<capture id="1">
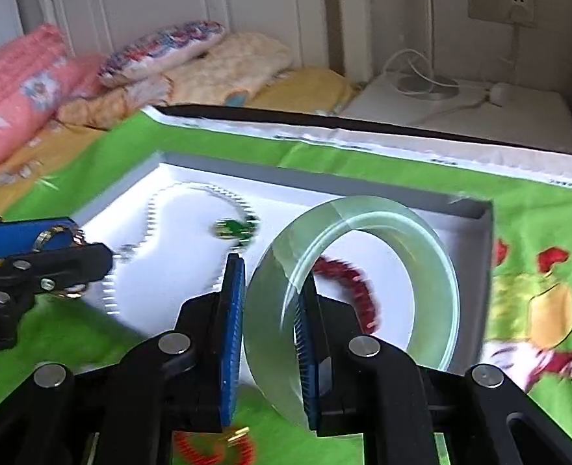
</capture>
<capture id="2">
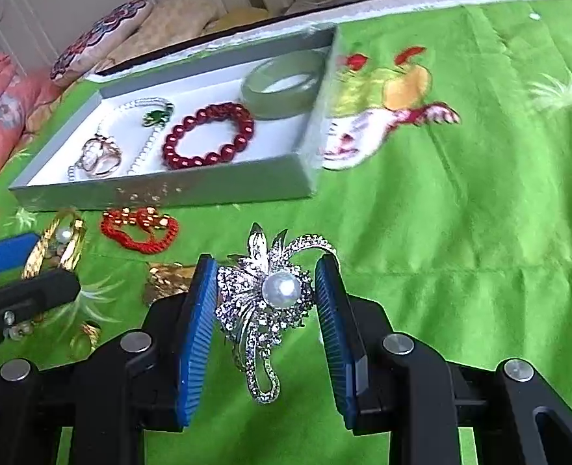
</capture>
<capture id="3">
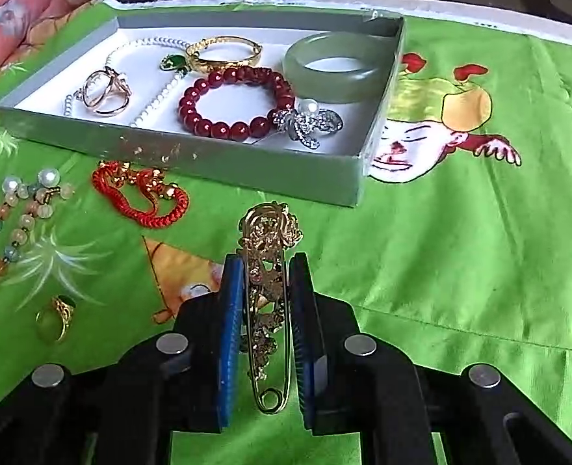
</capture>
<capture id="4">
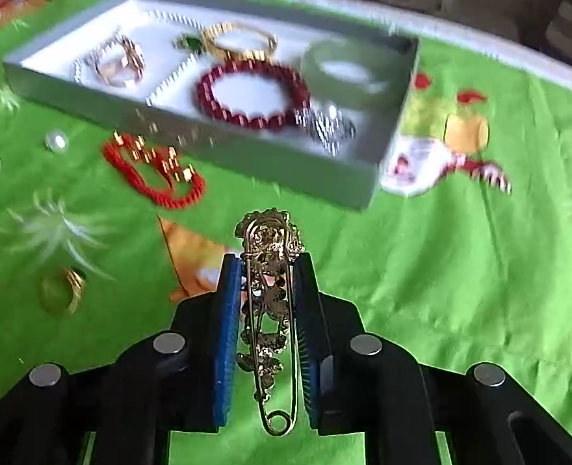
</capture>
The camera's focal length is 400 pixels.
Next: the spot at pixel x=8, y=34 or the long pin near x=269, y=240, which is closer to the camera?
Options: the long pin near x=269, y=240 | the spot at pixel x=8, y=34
the long pin near x=269, y=240
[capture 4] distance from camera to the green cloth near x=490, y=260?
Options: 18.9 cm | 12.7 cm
18.9 cm
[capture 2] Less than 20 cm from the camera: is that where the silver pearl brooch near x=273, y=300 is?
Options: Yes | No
Yes
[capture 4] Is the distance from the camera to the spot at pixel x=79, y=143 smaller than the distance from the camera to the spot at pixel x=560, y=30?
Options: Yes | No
Yes
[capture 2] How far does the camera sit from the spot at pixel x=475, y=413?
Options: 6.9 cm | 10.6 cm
6.9 cm
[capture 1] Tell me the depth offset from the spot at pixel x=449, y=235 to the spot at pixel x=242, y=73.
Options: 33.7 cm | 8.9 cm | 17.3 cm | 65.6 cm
65.6 cm
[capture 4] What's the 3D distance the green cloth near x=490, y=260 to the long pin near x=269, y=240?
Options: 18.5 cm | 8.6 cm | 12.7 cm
12.7 cm
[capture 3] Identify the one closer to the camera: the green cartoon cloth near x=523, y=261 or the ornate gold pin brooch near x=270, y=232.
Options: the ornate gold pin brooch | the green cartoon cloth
the ornate gold pin brooch
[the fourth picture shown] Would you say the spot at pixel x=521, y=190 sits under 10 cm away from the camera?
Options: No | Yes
No
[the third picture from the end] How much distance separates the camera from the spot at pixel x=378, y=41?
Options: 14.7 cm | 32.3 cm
32.3 cm
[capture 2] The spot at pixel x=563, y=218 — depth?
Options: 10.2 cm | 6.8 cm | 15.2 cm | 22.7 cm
15.2 cm
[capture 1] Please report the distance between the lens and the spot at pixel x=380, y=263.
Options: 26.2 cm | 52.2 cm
26.2 cm
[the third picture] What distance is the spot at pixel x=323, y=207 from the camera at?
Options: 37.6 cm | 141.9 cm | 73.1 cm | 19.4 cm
19.4 cm
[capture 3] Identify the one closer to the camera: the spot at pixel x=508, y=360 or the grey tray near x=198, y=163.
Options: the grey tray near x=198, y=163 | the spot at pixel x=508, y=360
the spot at pixel x=508, y=360
